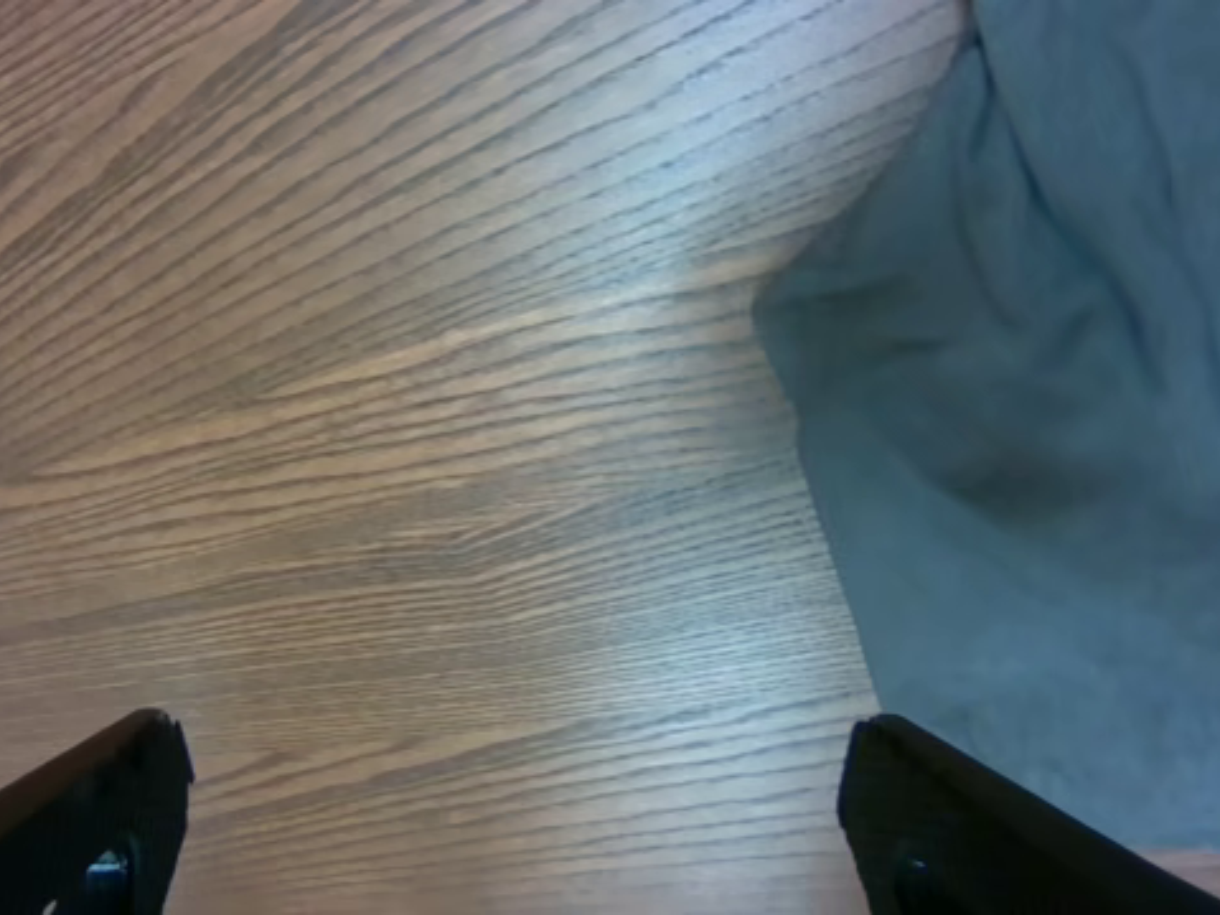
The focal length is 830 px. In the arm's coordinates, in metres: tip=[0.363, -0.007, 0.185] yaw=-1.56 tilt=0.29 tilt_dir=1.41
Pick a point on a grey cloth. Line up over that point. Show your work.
Grey cloth: at (1048, 326)
Going straight down, the gripper lands at: (686, 350)
Gap right in the picture ≈ 0.095 m
Gap up in the picture ≈ 0.018 m
Picture right, in the arm's axes = (cos(yaw), sin(yaw)) = (cos(-1.56), sin(-1.56)) = (0.011, -1.000)
Picture up, in the arm's axes = (-sin(yaw), cos(yaw)) = (1.000, 0.011)
Move = gap right · picture right + gap up · picture up = 0.095 · (0.011, -1.000) + 0.018 · (1.000, 0.011) = (0.019, -0.095) m
Goal = tip + move = (0.363, -0.007) + (0.019, -0.095) = (0.382, -0.102) m
Length of the move = √(0.019² + (-0.095)²) = 0.097 m
Lined up before moving (within 0.02 m)? 0.097 ≥ 0.02, so no
